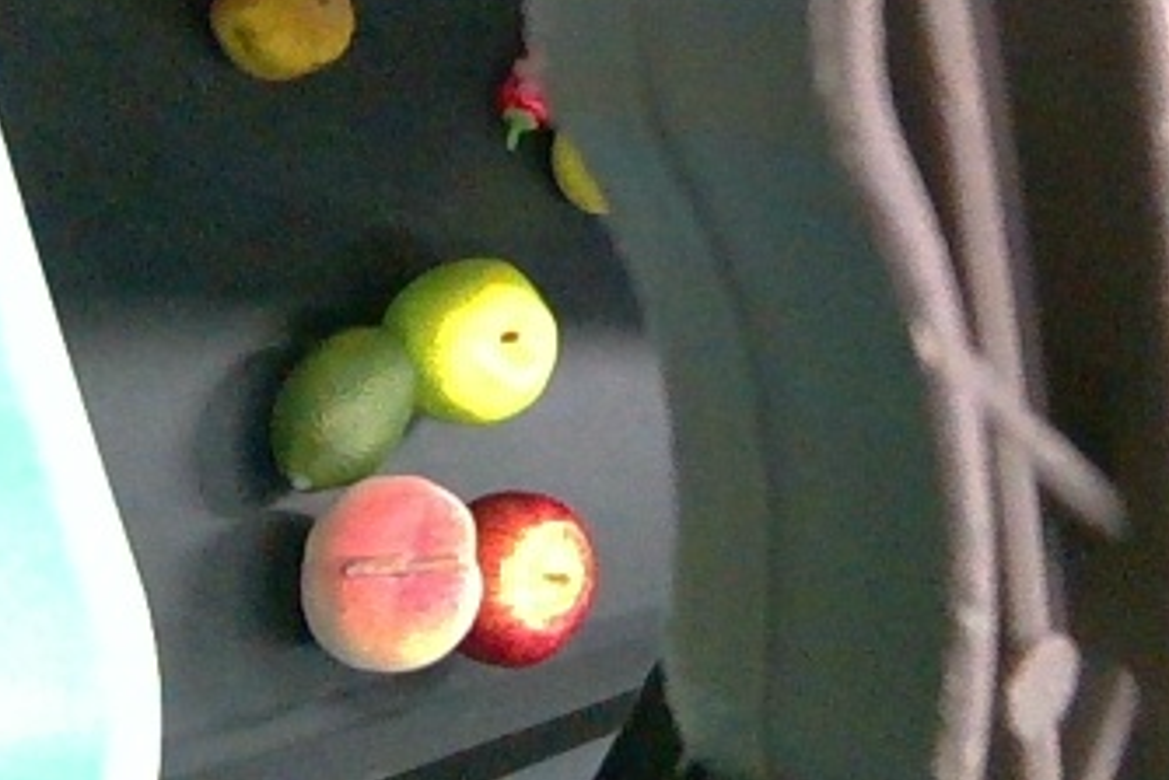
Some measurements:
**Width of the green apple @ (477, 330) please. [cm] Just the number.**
7.0

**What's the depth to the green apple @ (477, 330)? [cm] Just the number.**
64.0

